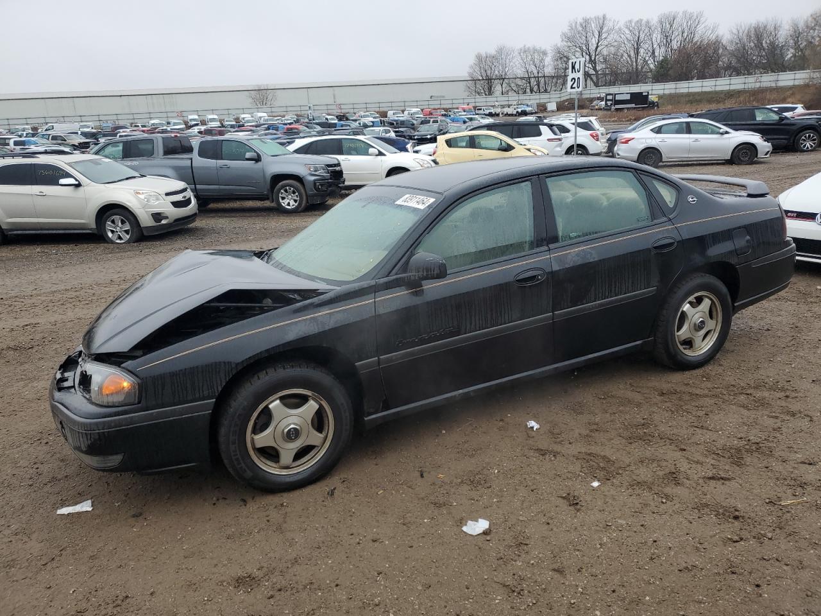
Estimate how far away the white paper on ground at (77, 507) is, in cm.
358.4
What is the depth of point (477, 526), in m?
3.229
